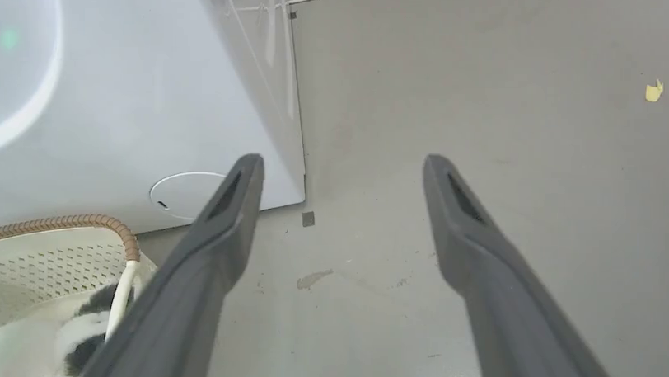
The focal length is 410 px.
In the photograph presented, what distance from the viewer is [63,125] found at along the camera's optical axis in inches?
13.72

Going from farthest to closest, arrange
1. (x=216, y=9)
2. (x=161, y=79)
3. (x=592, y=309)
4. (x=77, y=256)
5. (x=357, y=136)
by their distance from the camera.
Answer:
(x=357, y=136)
(x=77, y=256)
(x=592, y=309)
(x=161, y=79)
(x=216, y=9)

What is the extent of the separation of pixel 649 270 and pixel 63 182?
0.635m

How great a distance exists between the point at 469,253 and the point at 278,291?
44.8 centimetres

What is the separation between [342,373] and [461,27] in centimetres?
56.1

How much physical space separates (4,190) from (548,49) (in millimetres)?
745

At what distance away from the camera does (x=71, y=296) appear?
1.762 feet

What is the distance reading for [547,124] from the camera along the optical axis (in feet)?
1.802

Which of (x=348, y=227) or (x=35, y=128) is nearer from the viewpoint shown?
(x=35, y=128)

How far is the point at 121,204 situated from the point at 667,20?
32.68 inches

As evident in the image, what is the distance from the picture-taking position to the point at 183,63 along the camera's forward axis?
307mm

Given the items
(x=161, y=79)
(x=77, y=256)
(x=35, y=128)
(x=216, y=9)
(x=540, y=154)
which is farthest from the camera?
(x=540, y=154)

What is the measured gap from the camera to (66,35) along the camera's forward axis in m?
0.272

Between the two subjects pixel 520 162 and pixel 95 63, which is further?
pixel 520 162

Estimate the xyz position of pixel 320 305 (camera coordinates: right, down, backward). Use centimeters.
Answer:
(-1.6, 13.6, -49.1)

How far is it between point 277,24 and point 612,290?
1.782ft

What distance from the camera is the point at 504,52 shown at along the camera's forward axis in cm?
62.2

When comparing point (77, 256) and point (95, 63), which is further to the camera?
point (77, 256)

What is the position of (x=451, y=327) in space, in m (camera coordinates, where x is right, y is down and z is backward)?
(0.127, 0.149, -0.452)

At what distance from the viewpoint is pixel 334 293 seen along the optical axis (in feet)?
1.623

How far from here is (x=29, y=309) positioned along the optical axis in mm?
537

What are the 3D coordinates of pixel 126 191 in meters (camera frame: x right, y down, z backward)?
(-0.232, 0.003, -0.447)

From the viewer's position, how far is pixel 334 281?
1.646ft
